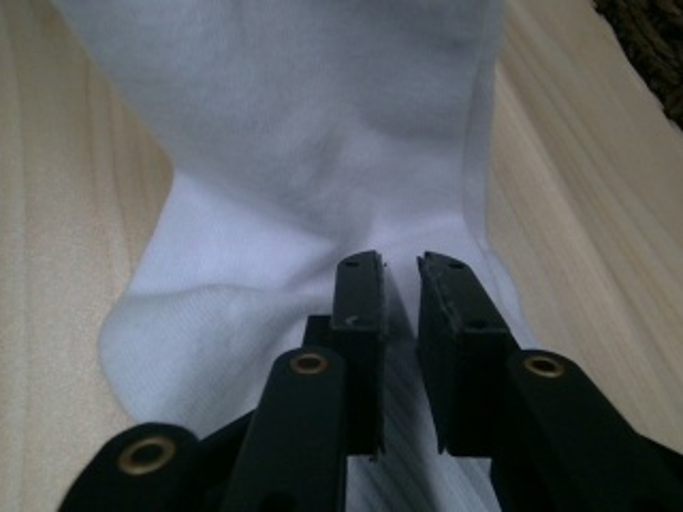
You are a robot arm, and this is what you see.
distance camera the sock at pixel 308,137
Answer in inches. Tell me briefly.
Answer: It's about 4.1 inches away.
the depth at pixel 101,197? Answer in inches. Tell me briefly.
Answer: Estimated at 5.0 inches.
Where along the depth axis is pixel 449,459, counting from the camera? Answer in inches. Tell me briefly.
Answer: Looks like 3.4 inches.
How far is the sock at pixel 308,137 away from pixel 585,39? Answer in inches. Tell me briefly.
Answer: They're about 4.9 inches apart.
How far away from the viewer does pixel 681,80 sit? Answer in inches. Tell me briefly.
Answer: It's about 5.6 inches away.
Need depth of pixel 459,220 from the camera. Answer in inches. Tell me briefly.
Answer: It's roughly 4.4 inches from the lens.
